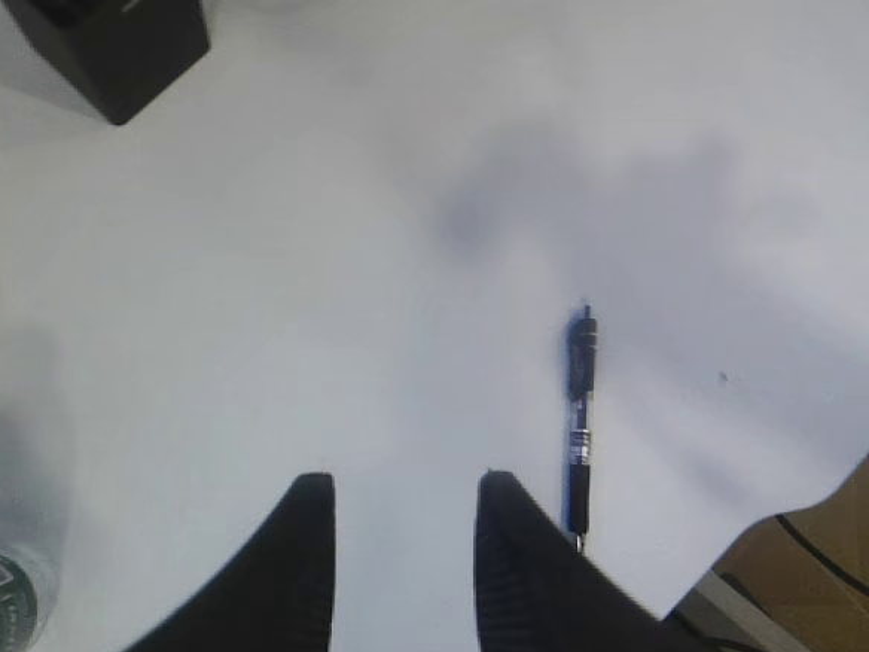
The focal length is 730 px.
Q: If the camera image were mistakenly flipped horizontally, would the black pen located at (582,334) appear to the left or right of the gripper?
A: left
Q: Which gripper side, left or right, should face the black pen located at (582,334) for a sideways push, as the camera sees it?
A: right
